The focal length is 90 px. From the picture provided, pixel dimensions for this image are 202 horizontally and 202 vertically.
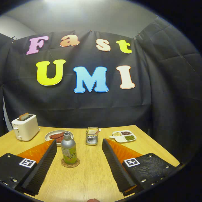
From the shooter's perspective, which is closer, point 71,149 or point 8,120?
point 71,149

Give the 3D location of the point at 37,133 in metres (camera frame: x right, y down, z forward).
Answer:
(-0.466, 0.287, 0.529)

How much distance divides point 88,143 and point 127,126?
402 mm

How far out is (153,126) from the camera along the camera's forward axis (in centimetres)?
76.2

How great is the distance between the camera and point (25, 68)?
70.7 centimetres

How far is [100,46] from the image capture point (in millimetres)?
813

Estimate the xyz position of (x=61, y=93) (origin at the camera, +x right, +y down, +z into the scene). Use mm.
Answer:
(-361, -88, 791)

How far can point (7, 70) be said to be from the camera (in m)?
0.647

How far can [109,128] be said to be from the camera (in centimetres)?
70.1

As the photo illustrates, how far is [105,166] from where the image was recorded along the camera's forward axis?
300 mm

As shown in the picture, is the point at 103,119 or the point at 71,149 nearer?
the point at 71,149

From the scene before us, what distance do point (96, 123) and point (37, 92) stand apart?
0.691 meters

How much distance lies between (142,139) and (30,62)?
1.324 m

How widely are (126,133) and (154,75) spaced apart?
0.663m

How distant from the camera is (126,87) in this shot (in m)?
0.847

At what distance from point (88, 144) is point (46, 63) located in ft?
3.042

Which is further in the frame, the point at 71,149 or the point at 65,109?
the point at 65,109

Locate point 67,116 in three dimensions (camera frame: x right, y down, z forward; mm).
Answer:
(-316, 173, 813)

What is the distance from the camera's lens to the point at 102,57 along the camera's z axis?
2.695ft

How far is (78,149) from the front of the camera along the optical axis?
1.366 ft

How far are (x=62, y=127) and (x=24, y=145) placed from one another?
472mm
